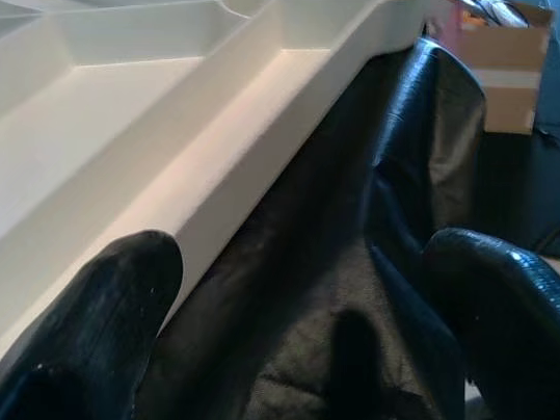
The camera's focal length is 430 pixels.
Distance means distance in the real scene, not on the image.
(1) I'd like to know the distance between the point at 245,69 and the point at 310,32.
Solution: About 4.8 cm apart.
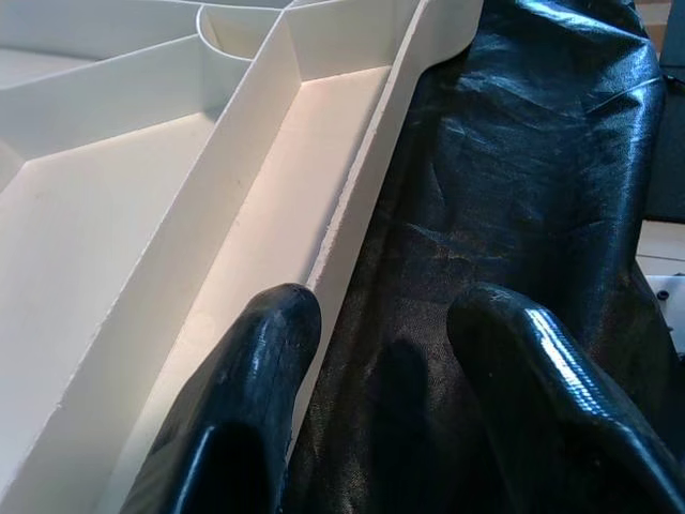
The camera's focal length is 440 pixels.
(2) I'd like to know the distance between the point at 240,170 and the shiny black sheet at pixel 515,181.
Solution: About 10.4 cm apart.
